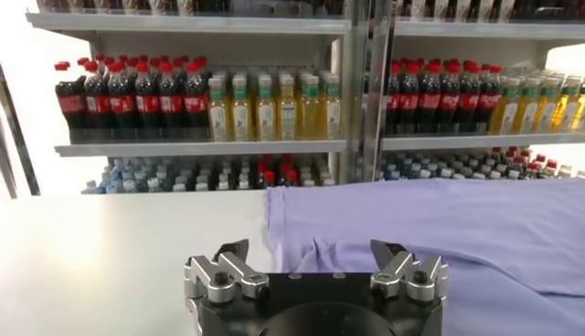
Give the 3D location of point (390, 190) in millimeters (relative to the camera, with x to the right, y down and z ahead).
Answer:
(148, 26, 455)

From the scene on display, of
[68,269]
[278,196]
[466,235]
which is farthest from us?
[278,196]

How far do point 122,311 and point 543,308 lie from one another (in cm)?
33.4

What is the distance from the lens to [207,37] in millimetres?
1154

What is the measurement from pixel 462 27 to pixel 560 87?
456 millimetres

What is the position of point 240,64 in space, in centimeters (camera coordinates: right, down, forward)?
(-20.7, -43.4, 120.6)

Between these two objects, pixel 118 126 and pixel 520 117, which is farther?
pixel 520 117

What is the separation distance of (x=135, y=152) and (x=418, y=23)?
36.82 inches

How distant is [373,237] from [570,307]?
0.563 ft

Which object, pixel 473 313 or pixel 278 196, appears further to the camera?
pixel 278 196

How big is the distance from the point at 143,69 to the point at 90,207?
0.629 meters

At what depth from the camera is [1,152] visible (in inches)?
34.95

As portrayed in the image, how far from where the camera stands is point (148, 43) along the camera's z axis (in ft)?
3.741

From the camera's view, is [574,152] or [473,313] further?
[574,152]

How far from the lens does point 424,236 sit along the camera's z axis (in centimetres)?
34.2

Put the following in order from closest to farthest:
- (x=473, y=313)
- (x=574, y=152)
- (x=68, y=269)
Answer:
(x=473, y=313) < (x=68, y=269) < (x=574, y=152)

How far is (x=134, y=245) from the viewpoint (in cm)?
32.2

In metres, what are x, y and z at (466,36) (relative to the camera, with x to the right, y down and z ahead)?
(0.546, -0.429, 0.938)

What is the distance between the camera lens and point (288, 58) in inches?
48.45

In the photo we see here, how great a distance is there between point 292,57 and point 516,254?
3.602ft

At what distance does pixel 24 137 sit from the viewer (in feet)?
2.652

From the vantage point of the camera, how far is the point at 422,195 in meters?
0.440

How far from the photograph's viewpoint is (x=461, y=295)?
0.252 metres
